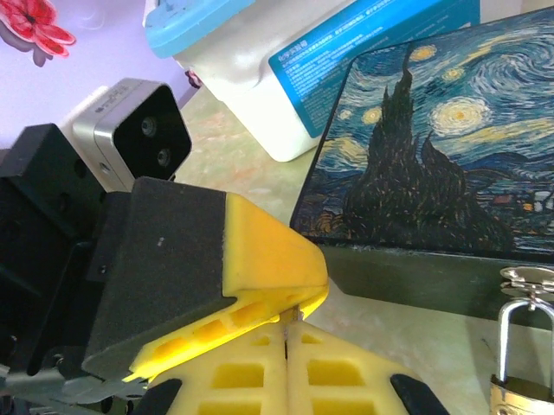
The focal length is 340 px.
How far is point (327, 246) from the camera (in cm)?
18.5
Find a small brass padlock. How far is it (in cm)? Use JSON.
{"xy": [514, 397], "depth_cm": 15.9}
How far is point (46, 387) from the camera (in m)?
0.084
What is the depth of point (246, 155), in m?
0.420
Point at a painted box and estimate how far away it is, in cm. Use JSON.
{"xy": [428, 194], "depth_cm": 17.4}
